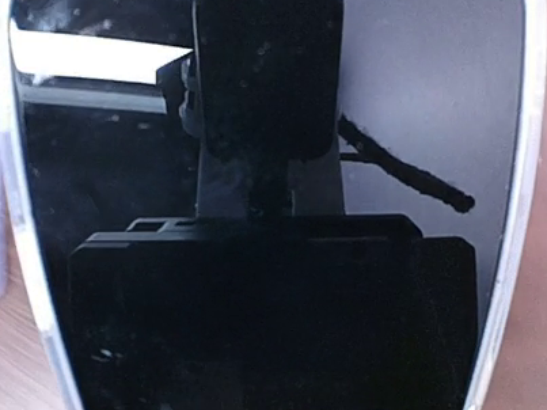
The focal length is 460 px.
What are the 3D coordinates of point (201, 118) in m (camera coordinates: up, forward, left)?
(0.012, 0.062, 0.010)

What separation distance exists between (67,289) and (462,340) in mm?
64

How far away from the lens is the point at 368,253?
66 millimetres

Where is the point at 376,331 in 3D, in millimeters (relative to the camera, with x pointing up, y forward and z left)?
(-20, 70, -16)

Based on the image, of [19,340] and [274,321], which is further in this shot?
[19,340]

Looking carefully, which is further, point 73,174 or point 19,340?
point 19,340

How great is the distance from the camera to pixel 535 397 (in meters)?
0.208

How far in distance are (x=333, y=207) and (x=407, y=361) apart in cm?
3.0

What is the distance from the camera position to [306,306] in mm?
69

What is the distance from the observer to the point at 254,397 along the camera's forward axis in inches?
2.85

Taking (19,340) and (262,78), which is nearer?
(262,78)

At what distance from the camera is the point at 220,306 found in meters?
0.069

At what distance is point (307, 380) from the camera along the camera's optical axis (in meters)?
0.072

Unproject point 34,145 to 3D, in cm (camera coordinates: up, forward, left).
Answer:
(0.9, 6.2, 3.5)

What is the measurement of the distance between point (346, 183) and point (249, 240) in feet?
0.053

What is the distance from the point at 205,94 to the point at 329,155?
1.9 centimetres

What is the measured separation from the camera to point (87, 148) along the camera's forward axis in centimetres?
6.3

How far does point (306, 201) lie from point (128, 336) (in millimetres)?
35

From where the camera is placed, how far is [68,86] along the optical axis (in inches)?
2.38

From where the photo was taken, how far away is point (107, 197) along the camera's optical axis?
0.213ft
